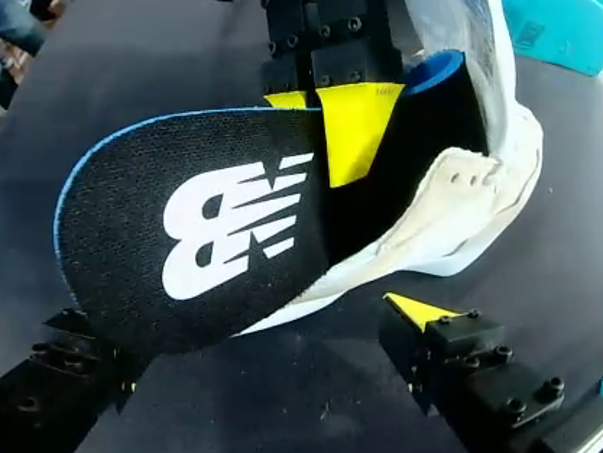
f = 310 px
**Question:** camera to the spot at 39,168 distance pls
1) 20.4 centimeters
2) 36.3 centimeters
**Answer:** 1) 20.4 centimeters

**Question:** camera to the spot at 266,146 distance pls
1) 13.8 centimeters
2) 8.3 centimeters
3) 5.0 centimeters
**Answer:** 2) 8.3 centimeters

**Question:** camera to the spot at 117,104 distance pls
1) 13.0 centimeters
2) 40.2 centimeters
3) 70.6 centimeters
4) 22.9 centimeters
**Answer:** 4) 22.9 centimeters

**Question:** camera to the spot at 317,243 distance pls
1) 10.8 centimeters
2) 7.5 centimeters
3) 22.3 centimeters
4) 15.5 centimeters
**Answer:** 1) 10.8 centimeters

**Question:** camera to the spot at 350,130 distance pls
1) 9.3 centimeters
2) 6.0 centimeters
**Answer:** 1) 9.3 centimeters

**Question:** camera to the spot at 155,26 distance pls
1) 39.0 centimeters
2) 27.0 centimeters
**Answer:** 2) 27.0 centimeters

